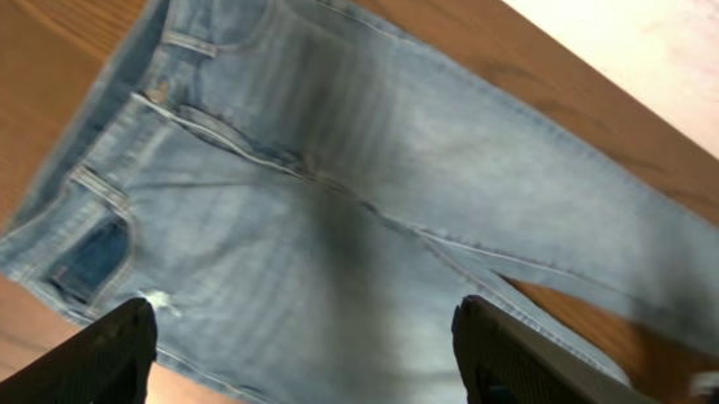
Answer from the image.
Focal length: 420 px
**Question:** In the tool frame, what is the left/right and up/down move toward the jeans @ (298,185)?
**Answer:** Aligning the claw with the jeans @ (298,185) in gripper coordinates takes 0.8 centimetres to the left and 13.2 centimetres down.

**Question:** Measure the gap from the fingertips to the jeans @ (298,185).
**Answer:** The jeans @ (298,185) sit 33.8 centimetres from the gripper's fingertips.

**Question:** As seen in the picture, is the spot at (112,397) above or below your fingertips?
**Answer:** In the picture, the spot at (112,397) is below the fingertips.

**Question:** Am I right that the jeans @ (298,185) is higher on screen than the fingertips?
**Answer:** Yes.

